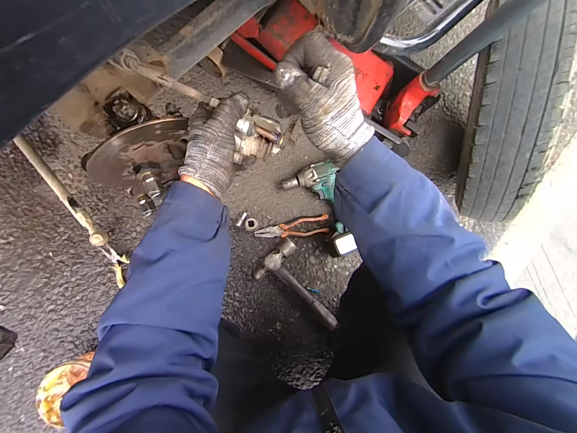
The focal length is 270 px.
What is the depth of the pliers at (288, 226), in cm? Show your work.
Opposite edges: (254, 231), (325, 221)
True size parallel to the image plane ~ 19.0 cm
Apparent size = sqrt((325 - 254)**2 + (231 - 221)**2) = 72 px
Distance from the camera = focal length * true size / apparent size = 270 * 19.0 / 72 = 71.2 cm
